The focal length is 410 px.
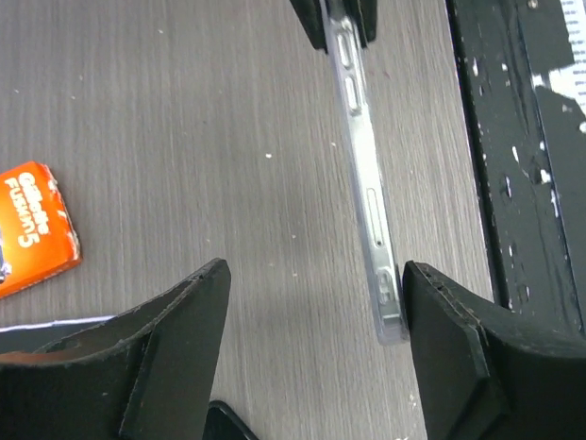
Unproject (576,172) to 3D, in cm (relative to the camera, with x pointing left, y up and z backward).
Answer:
(-26.3, 4.4, -35.4)

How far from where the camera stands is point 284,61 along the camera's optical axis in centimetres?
40.6

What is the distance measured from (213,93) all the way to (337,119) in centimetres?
12.4

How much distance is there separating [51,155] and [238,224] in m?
0.20

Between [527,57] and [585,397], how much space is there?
0.42m

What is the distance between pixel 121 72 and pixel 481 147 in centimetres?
36.1

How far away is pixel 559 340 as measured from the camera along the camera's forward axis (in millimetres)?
73

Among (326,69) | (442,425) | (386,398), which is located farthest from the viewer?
(326,69)

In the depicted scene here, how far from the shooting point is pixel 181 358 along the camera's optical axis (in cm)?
9.8

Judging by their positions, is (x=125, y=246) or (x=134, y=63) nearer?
(x=125, y=246)

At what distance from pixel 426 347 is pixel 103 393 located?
8.4 centimetres

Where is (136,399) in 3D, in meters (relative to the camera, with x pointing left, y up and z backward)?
(0.028, -0.032, -0.075)

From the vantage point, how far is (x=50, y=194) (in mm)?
381

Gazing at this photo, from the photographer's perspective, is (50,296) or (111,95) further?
(111,95)

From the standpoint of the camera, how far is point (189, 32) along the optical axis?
42.1cm

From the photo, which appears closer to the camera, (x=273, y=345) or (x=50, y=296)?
(x=273, y=345)

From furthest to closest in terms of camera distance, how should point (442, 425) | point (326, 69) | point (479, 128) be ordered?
1. point (326, 69)
2. point (479, 128)
3. point (442, 425)

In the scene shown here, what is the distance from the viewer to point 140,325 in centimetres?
9.0

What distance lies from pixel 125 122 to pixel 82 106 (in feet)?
0.16

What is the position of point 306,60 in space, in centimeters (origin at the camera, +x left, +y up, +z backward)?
(-1.4, 15.8, -40.4)

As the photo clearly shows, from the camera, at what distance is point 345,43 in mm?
132

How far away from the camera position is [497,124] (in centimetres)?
37.2

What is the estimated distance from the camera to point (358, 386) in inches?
13.72
